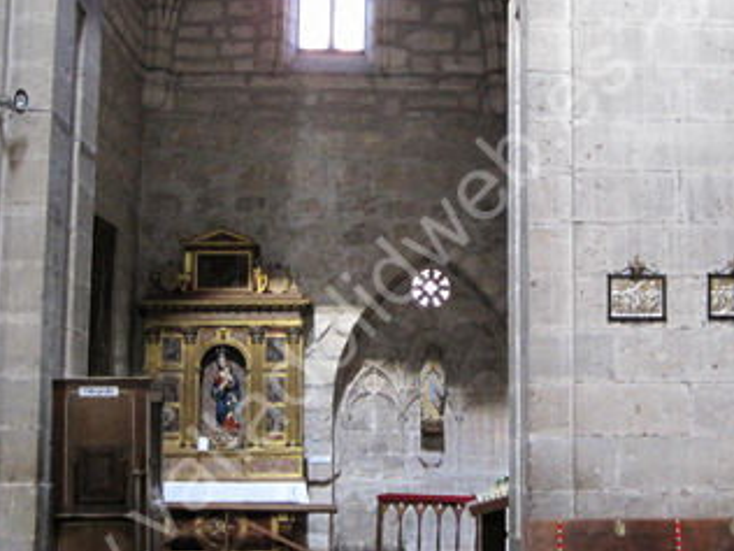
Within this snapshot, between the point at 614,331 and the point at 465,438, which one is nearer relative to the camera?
the point at 614,331

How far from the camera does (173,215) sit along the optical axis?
15749 millimetres

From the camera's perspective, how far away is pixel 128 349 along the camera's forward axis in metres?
15.2

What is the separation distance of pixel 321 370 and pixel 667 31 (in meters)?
7.32

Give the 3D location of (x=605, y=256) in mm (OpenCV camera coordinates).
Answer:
(1626, -125, 8911)

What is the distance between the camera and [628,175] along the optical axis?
29.4ft

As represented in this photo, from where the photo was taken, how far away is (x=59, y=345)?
9.71 metres

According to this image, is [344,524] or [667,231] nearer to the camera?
[667,231]

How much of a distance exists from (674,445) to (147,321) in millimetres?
7895

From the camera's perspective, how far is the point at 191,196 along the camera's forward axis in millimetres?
15770

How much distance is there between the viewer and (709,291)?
29.1ft

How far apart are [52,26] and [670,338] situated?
4843mm

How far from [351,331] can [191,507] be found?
2986 mm

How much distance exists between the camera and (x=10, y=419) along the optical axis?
922cm

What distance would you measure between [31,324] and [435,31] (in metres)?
8.11

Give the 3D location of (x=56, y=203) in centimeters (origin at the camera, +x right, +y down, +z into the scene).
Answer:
(-221, -52, 963)

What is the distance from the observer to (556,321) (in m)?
8.83

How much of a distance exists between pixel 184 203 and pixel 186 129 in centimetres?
91

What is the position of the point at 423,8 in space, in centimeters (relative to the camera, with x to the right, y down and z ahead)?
(70, -327, 1605)

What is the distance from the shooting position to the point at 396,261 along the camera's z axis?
15.5 metres
